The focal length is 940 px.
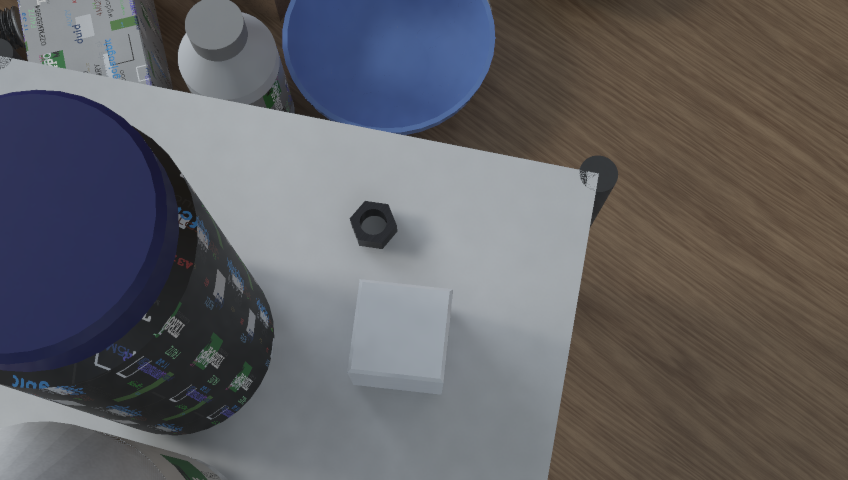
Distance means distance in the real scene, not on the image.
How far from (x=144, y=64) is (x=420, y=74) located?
16.9 centimetres

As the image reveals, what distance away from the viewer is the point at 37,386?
0.725 feet

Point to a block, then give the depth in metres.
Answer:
[400, 336], 0.326 metres

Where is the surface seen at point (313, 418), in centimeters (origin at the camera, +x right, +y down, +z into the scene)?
(-4.1, 6.6, 35.1)

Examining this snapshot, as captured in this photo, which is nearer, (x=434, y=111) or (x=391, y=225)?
(x=391, y=225)

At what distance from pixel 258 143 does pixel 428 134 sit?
21.8cm

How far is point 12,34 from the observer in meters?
0.573

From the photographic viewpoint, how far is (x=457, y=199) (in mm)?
376

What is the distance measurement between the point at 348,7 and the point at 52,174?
1.337 ft

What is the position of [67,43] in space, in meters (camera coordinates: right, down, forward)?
(-0.197, -0.109, 0.523)

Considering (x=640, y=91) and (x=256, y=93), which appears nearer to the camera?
(x=256, y=93)

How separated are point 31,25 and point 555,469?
1.258 ft

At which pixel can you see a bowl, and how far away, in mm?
[388,59], 597 mm

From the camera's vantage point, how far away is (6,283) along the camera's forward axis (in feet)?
0.682

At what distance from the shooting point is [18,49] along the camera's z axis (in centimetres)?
60.2

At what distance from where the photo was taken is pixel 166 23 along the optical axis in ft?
1.995

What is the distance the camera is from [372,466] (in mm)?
346

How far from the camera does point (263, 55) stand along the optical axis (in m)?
0.507

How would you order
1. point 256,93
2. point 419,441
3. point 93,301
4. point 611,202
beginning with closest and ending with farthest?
point 93,301, point 419,441, point 256,93, point 611,202
